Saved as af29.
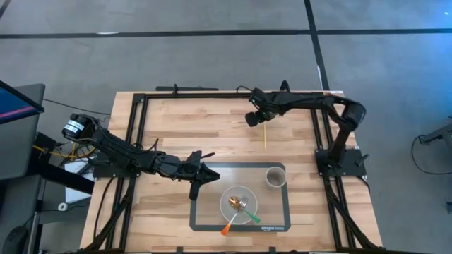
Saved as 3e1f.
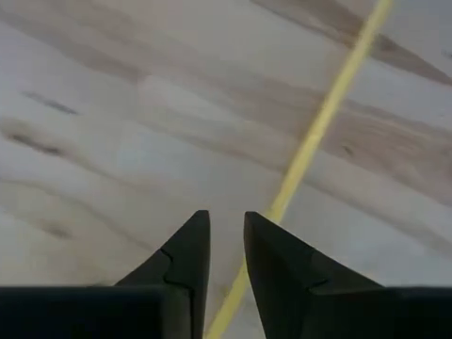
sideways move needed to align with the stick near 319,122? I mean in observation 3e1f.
right 4.4 cm
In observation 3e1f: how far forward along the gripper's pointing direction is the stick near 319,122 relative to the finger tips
4.2 cm
